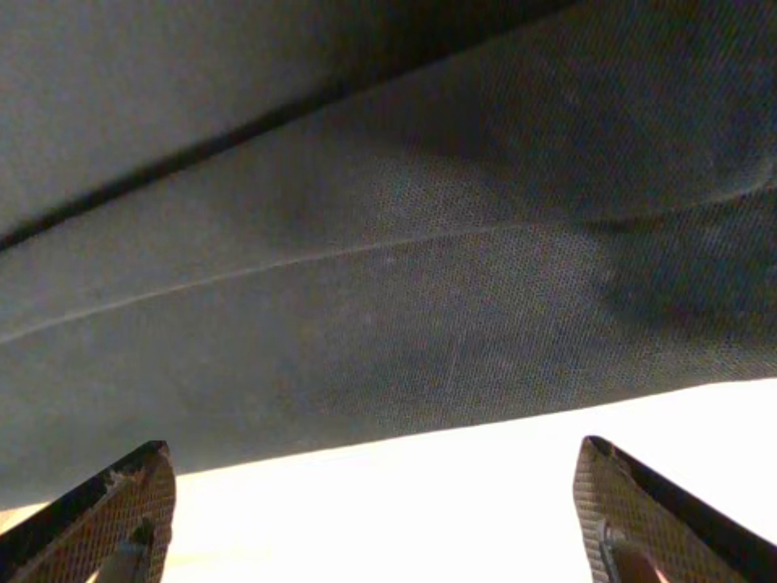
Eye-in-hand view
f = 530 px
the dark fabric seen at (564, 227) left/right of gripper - right
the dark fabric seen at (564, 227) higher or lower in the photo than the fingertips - higher
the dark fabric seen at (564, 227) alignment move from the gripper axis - right by 4 centimeters, up by 3 centimeters
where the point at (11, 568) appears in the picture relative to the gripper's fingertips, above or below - below
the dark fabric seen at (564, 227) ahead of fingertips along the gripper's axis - 5 centimeters
